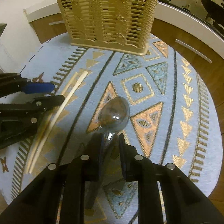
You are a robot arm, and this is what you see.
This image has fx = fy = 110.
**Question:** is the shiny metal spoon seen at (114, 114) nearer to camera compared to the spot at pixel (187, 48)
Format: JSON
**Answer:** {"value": true}

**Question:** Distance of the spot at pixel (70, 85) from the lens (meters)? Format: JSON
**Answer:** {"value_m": 0.167}

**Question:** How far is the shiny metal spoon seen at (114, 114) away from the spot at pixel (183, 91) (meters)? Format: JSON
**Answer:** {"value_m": 0.136}

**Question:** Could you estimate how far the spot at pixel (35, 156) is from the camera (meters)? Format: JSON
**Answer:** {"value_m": 0.125}

